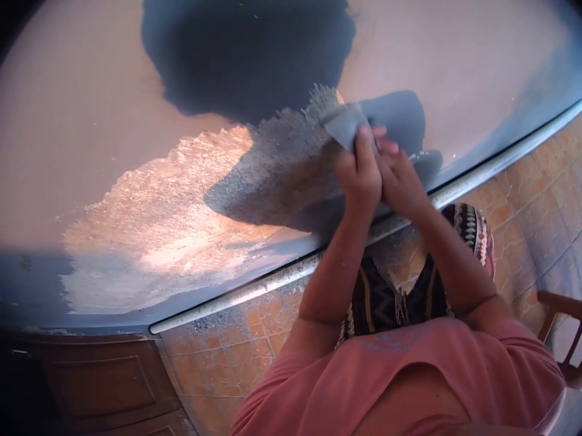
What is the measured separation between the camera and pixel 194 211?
1.151ft

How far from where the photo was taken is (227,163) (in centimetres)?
28.9

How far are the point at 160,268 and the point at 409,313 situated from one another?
0.612m

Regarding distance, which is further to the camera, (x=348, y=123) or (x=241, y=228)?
(x=241, y=228)

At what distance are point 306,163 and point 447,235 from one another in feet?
0.797

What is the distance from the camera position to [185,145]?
0.229 m

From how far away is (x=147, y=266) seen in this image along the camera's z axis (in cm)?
45.4

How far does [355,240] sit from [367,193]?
77 millimetres

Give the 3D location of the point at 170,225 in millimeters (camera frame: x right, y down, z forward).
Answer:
(-214, 11, 354)

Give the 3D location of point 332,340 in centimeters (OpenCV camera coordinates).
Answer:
(6.8, 21.0, 33.8)

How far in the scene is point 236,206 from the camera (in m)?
0.389

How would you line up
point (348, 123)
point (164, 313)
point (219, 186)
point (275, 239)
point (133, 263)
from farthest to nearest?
point (164, 313) > point (275, 239) > point (133, 263) > point (219, 186) > point (348, 123)

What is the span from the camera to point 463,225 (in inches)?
12.85

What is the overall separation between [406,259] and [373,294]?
282 mm

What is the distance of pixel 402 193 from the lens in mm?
265

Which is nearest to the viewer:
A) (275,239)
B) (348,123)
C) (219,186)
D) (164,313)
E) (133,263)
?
(348,123)

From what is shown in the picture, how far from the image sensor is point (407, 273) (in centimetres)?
71.6

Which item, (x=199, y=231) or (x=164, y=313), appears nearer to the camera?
(x=199, y=231)

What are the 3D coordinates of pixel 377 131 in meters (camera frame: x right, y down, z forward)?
(0.116, -0.119, 0.272)

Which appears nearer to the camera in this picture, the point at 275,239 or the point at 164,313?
the point at 275,239

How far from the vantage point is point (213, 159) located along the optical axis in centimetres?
27.0

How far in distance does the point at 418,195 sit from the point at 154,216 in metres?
0.398

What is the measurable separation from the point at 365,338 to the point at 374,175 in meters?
0.239
